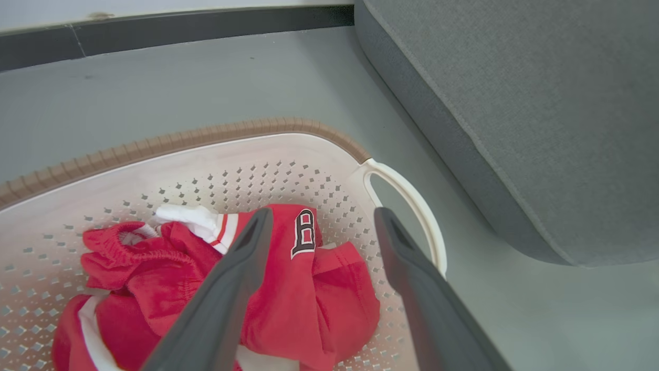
Question: Depth reading at the surface at column 534, row 199 in centimetres? Use a full sentence.
Answer: The surface at column 534, row 199 lies at roughly 31.5 cm from the camera.

Question: Need depth of the surface at column 136, row 258 from the camera. (in centimetres) Use a full sentence.
Answer: The surface at column 136, row 258 has a depth from the camera of 16.7 cm.

Question: Is it the surface at column 330, row 360 or the surface at column 587, row 112 that's farther from the camera? Use a full sentence.
Answer: Between the surface at column 330, row 360 and the surface at column 587, row 112, the one lying at greater depth is the surface at column 587, row 112.

Question: please estimate depth for the surface at column 367, row 346
(in centimetres) Use a full sentence.
Answer: Looking through the camera, the surface at column 367, row 346 is about 23.5 cm away.

Question: Tell me how far into the scene the surface at column 86, row 113 sits, measured from the camera. (in centimetres) Use a full sentence.
Answer: The surface at column 86, row 113 lies at roughly 27.8 cm from the camera.

Question: Measure the surface at column 534, row 199 to the surface at column 86, row 113, straight line. (in centimetres) Use a full sentence.
Answer: The estimated distance from the surface at column 86, row 113 to the surface at column 534, row 199 is 54.3 cm.

